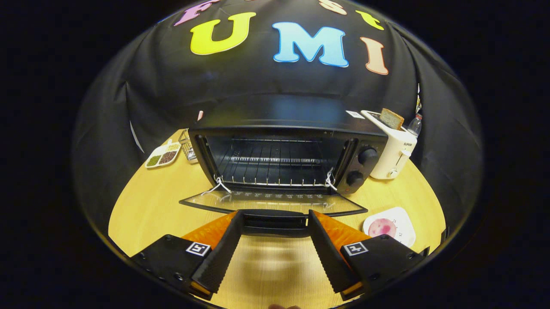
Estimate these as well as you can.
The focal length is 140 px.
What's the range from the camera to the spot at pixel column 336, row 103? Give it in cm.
31.1 centimetres

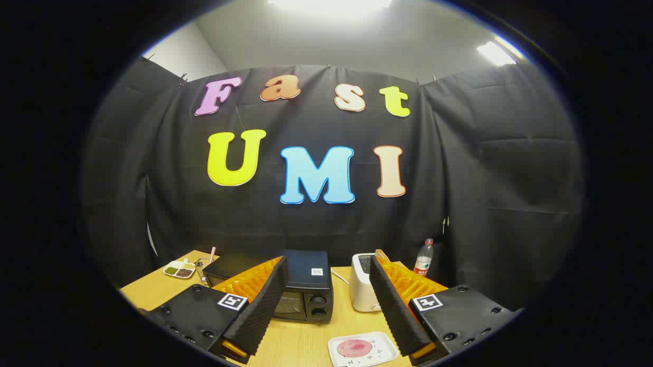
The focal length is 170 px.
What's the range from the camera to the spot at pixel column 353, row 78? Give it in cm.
83.0 centimetres

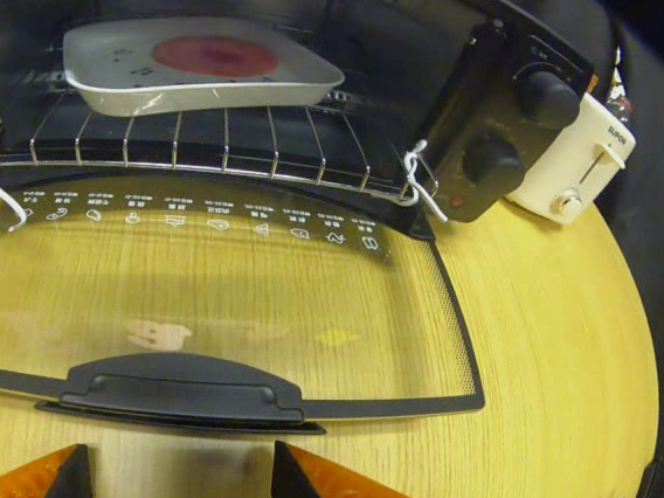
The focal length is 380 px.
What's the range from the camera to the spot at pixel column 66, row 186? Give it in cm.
18.3 centimetres

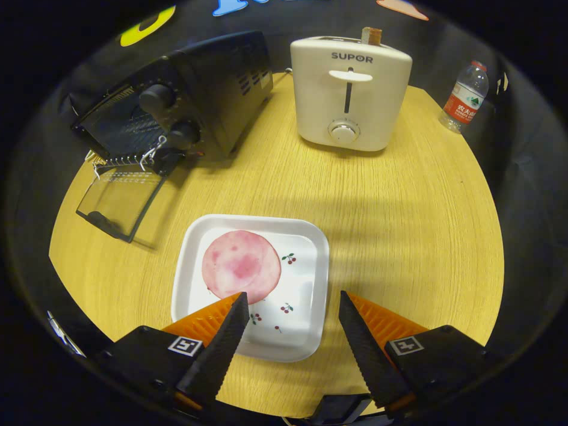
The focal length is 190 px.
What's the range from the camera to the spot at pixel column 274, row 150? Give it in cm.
26.3 centimetres

